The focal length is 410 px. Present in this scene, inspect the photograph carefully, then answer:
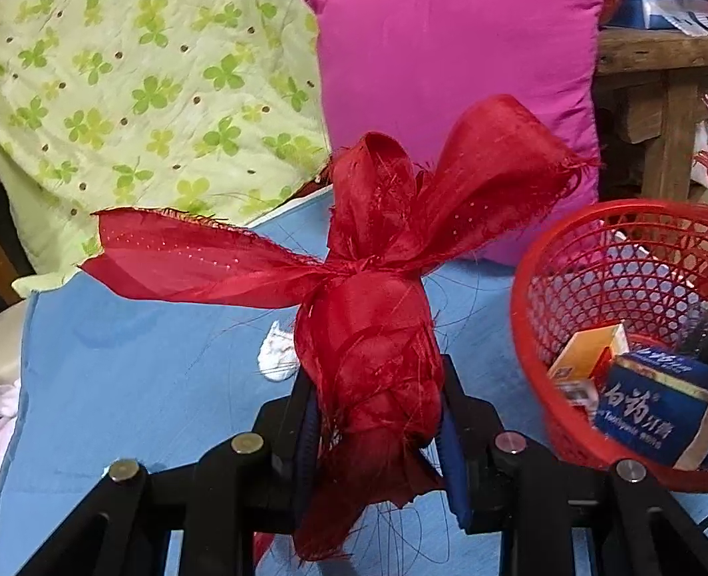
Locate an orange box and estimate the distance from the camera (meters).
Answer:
[591, 348], 0.272 meters

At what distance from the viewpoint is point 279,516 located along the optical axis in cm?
6.7

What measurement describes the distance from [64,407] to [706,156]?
1.241 meters

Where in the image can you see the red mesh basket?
(544, 285)

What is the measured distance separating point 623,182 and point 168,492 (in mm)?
739

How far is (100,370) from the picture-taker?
56.3cm

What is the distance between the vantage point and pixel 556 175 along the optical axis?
76 mm

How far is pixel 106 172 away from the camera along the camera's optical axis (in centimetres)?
83.1

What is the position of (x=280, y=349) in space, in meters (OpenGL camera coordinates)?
(-0.078, -0.066, -0.425)

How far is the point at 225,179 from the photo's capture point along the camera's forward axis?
0.881 meters

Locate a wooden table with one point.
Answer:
(704, 52)

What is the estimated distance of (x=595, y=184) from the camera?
352 millimetres

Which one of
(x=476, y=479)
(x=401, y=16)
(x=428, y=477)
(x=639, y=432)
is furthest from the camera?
(x=401, y=16)

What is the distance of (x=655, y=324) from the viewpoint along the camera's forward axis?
0.314 meters

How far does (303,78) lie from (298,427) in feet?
2.873

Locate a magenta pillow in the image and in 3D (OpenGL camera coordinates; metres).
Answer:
[458,72], at (0.096, 0.200, -0.334)

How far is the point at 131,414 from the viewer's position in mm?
469

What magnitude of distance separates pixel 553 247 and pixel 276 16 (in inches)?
29.44

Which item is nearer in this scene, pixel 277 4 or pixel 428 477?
pixel 428 477

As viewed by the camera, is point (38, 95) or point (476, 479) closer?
point (476, 479)

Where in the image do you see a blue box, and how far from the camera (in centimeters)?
(671, 405), 17.5 centimeters

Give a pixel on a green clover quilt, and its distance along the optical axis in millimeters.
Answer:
(172, 5), 763 millimeters

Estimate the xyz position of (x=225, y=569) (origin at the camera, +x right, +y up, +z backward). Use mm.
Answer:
(-19, -42, -48)
